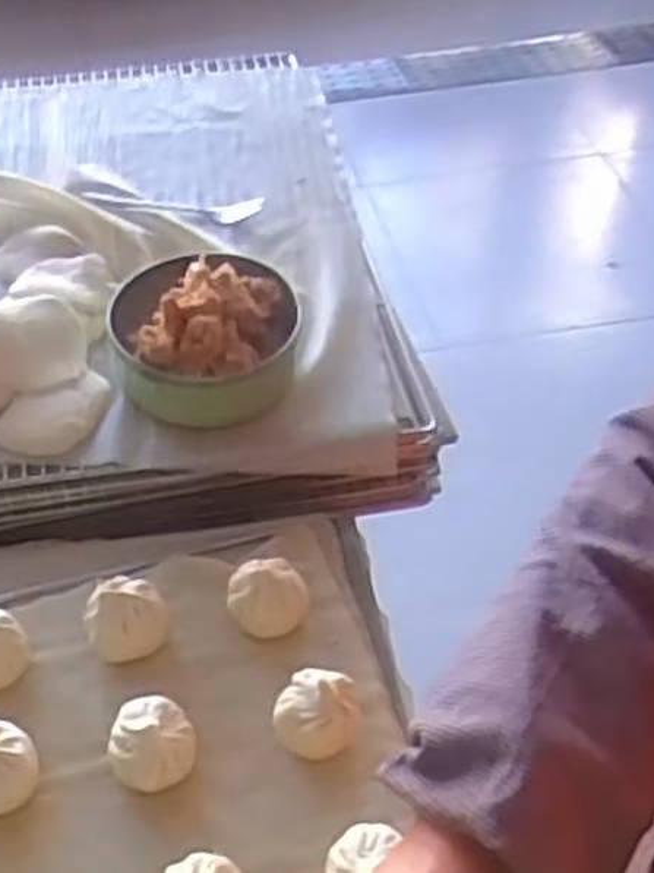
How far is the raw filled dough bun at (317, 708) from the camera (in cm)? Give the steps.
Edge pixels: (315, 668), (315, 761)
Physical span ≈ 5.7 cm
Span in the image = 761 − 668 = 93 px
Focal length ≈ 1060 px
Depth = focal length × physical span ÷ span in the image = 1060 × 5.7 ÷ 93 = 65.0 cm
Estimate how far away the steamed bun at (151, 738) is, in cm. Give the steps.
Edge pixels: (151, 694), (151, 793)
Physical span ≈ 5.9 cm
Span in the image = 793 − 694 = 99 px
Depth = focal length × physical span ÷ span in the image = 1060 × 5.9 ÷ 99 = 63.2 cm
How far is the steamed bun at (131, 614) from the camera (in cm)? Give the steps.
Edge pixels: (126, 576), (126, 662)
Physical span ≈ 5.6 cm
Span in the image = 662 − 576 = 86 px
Depth = focal length × physical span ÷ span in the image = 1060 × 5.6 ÷ 86 = 69.0 cm
